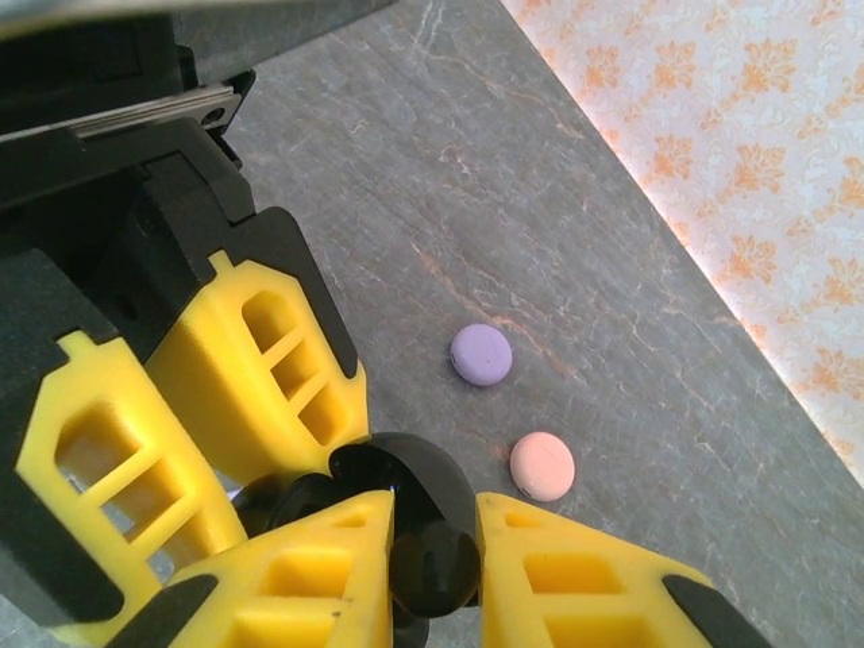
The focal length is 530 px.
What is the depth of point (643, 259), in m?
0.56
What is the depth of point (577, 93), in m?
0.66
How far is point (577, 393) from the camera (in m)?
0.44
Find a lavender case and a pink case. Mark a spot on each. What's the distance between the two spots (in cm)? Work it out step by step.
Lavender case: pixel (482, 354), depth ≈ 40.3 cm
Pink case: pixel (543, 466), depth ≈ 37.9 cm
Gap across the image ≈ 9.0 cm
Depth gap = 40.3 − 37.9 = 2.4 cm
Straight-line distance = √(gap across the image² + depth gap²) = √(9.0² + 2.4²) = 9.3 cm
